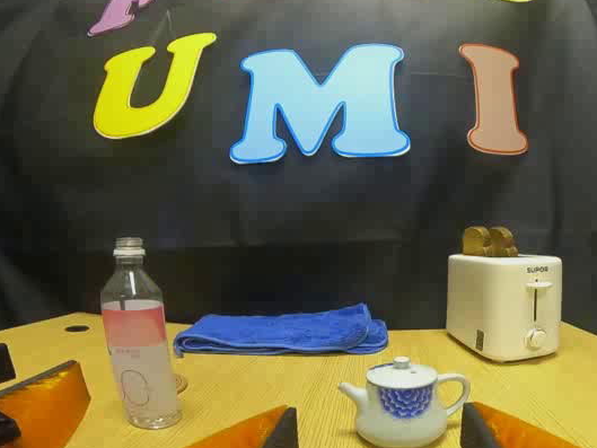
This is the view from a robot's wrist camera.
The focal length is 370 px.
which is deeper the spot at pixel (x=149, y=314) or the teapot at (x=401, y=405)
spot at pixel (x=149, y=314)

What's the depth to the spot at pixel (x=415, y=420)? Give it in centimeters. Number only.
22.8

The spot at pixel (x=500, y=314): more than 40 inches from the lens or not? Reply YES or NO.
NO

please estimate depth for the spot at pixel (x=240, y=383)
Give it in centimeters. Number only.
41.0

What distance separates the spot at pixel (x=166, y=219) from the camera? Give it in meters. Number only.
0.730

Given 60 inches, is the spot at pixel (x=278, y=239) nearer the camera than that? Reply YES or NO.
YES

